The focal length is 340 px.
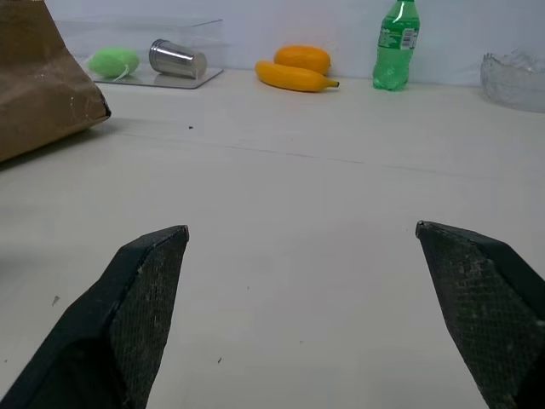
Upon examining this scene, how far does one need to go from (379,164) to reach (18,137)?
0.344 metres

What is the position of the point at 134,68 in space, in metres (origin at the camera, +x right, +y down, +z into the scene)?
(-0.239, -0.241, 0.593)

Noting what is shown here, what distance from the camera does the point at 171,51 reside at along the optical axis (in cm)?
59.0

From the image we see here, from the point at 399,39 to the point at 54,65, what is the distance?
506mm

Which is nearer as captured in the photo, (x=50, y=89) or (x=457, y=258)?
(x=457, y=258)

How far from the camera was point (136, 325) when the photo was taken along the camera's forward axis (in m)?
0.067

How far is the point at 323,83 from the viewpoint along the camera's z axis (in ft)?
1.866

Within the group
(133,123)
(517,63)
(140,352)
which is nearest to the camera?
(140,352)

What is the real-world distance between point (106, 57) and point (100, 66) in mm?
21

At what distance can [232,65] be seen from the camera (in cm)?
69.9

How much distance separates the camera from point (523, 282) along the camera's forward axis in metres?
0.064

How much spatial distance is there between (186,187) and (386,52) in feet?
1.535

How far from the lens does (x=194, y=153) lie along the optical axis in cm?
34.6

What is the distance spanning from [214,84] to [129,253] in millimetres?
562

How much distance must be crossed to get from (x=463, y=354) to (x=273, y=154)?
0.286 meters

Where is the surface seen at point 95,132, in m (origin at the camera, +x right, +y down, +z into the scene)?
(-0.203, -0.084, 0.392)

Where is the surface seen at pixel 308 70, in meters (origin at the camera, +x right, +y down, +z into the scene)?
(0.069, -0.230, 0.575)

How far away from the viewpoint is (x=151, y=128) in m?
0.406

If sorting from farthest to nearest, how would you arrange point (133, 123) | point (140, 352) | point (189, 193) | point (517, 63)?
point (517, 63) → point (133, 123) → point (189, 193) → point (140, 352)

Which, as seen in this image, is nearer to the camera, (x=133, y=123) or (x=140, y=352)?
(x=140, y=352)

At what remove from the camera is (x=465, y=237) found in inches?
3.20

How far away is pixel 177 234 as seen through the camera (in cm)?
9.4

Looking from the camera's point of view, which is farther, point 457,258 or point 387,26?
point 387,26
